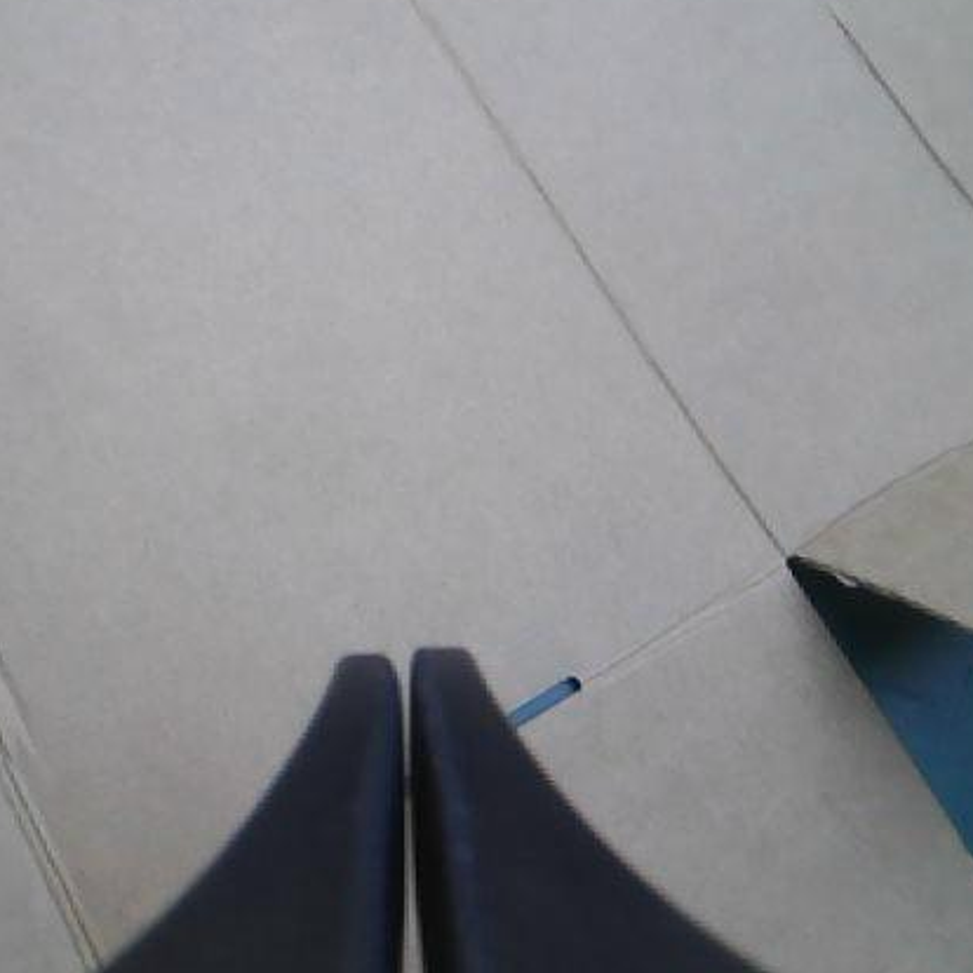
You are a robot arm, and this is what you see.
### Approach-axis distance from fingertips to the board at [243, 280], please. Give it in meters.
around 0.19 m

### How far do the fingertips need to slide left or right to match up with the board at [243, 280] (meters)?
0.04 m left

